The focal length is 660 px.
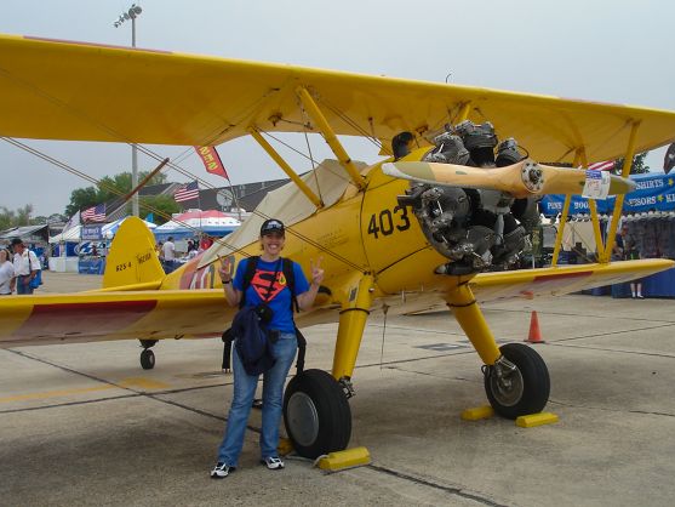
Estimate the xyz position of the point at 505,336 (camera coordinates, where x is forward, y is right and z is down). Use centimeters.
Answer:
(1087, 276, 136)

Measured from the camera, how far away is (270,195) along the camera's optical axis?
6.30 meters

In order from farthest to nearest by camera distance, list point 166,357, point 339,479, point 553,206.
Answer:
1. point 553,206
2. point 166,357
3. point 339,479

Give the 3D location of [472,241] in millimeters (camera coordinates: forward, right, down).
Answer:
(4291, 871, -75)

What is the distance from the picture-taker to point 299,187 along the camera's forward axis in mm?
5462

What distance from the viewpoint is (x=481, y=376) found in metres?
7.41

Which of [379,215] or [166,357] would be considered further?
[166,357]

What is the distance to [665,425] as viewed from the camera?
5134 mm

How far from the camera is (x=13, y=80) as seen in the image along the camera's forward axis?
4.40 metres

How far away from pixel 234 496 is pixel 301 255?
2368 millimetres

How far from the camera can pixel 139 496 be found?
3835 millimetres

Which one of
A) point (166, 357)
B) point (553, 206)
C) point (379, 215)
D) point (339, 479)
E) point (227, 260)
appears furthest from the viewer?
point (553, 206)

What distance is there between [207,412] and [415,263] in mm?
2608

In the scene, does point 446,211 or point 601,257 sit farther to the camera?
point 601,257

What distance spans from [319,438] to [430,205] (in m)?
1.67

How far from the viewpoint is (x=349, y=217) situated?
510 cm

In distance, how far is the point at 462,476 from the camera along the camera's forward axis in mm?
4010

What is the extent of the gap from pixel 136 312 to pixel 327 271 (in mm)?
1518

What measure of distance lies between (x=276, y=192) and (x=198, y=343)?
18.4 feet

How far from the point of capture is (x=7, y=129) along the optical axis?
5.68 meters

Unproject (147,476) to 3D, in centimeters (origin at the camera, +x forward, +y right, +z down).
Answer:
(422, -121, 141)

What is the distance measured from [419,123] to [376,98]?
2.60 ft

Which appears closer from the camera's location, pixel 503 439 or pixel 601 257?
pixel 503 439
